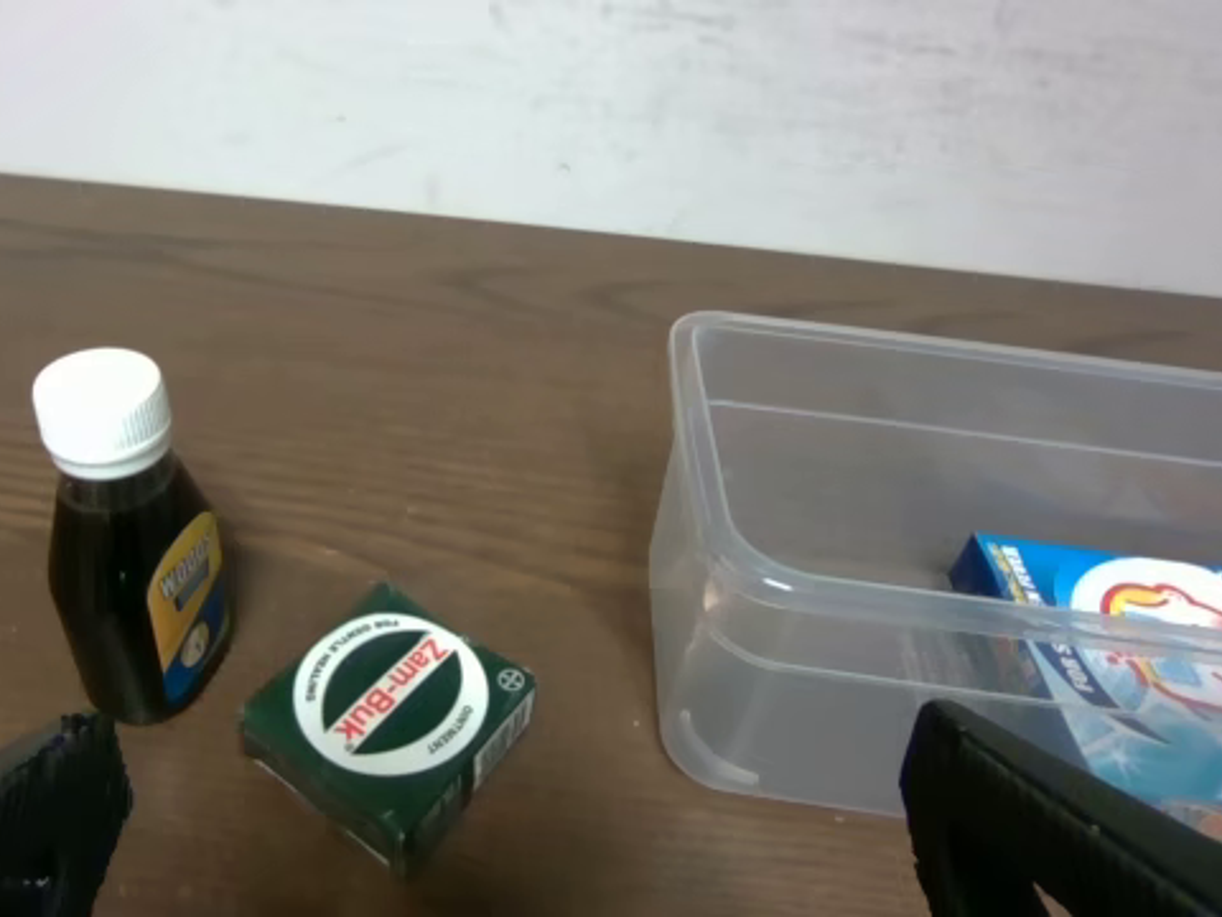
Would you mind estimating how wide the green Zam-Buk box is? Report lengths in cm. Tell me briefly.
Edge to edge, the green Zam-Buk box spans 6.3cm.
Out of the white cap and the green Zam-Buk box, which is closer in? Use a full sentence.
Of the white cap and the green Zam-Buk box, nearest the camera position is the white cap.
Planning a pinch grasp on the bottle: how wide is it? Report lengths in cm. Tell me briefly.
The breadth of the bottle is about 4.4cm.
